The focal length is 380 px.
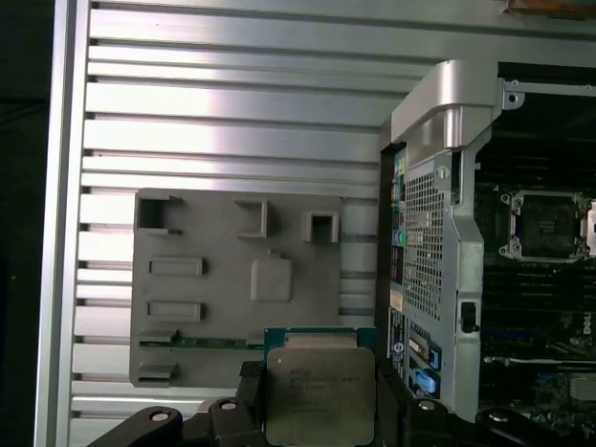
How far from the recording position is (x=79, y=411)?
399 mm

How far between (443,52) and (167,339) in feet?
1.393

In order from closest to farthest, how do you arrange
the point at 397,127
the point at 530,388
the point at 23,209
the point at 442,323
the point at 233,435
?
the point at 233,435
the point at 442,323
the point at 397,127
the point at 530,388
the point at 23,209

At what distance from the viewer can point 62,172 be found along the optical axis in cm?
40.4

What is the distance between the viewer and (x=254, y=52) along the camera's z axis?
41.3 cm

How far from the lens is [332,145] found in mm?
415

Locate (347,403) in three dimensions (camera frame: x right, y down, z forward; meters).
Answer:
(0.019, 0.070, 0.146)

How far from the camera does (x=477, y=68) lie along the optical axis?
0.246m

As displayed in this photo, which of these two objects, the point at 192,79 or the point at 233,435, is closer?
the point at 233,435

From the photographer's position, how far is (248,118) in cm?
41.2

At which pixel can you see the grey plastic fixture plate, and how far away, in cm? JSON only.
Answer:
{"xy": [185, 320], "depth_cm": 38.6}

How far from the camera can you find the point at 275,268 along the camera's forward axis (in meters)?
0.263

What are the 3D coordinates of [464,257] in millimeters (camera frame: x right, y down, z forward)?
(107, 22, 244)

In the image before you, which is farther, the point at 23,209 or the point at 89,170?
the point at 23,209

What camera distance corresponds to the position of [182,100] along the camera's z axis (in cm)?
40.9

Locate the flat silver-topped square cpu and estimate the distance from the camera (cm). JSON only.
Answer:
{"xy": [320, 391], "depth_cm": 14.6}

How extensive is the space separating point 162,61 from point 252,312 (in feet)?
0.941

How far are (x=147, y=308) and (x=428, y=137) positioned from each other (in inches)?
12.23

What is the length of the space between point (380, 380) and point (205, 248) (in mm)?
291
